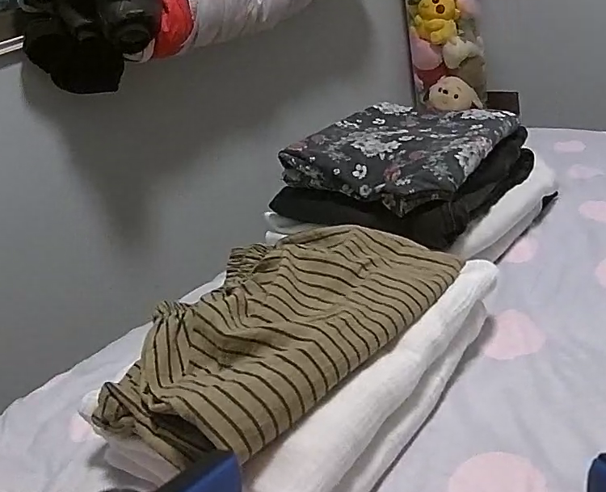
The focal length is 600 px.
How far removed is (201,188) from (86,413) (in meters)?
1.25

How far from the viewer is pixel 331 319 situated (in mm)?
438

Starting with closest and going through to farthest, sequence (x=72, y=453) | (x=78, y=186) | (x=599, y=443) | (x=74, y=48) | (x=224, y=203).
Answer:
(x=599, y=443) → (x=72, y=453) → (x=74, y=48) → (x=78, y=186) → (x=224, y=203)

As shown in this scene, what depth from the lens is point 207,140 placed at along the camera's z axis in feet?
5.49

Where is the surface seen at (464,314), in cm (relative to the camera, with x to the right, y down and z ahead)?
(13.5, 5.7, 49.4)

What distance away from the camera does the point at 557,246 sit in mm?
689

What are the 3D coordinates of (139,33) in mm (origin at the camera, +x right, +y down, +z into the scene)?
(-359, -450, 1198)

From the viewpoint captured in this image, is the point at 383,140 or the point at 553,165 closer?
the point at 383,140

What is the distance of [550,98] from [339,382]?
1.92m

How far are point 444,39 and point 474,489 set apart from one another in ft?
6.30

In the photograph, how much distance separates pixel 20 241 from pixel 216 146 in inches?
24.23

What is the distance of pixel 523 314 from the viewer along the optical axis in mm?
569

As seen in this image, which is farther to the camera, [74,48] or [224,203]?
[224,203]

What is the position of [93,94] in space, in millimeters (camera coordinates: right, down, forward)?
(-531, -378, 1414)

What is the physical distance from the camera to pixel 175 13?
1.29m

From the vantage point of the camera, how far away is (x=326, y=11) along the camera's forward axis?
1896 mm

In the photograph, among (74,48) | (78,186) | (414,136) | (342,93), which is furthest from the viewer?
(342,93)

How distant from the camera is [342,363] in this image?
1.338 feet

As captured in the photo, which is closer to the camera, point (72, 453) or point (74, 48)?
point (72, 453)

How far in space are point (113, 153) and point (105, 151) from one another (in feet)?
0.07

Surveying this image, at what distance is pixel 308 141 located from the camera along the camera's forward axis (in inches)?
29.42

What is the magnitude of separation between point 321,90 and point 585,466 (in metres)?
1.70

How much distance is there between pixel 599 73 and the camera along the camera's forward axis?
1826 mm
